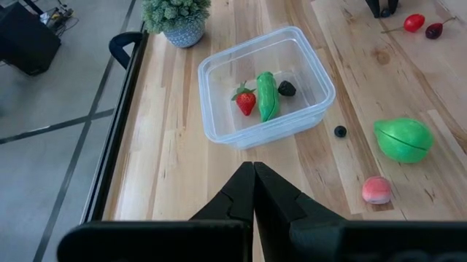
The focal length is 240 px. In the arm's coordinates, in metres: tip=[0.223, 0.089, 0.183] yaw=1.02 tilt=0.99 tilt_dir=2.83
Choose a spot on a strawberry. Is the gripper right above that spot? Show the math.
Strawberry: at (246, 100)
Spot straight below the gripper: (304, 243)
Error right in the picture: about -0.053 m
Error up in the picture: about 0.201 m
Picture right, in the arm's axes = (cos(yaw), sin(yaw)) = (cos(1.02), sin(1.02)) = (0.523, 0.852)
Picture up, in the arm's axes = (-sin(yaw), cos(yaw)) = (-0.852, 0.523)
Move = error right * picture right + error up * picture up = -0.053 * (0.523, 0.852) + 0.201 * (-0.852, 0.523) = (-0.199, 0.060) m
Target = tip + move = (0.223, 0.089) + (-0.199, 0.060) = (0.024, 0.149) m
Length of the move = sqrt((-0.199)^2 + 0.060^2) = 0.208 m
Lined up (within 0.02 m)? 0.208 >= 0.02, so no
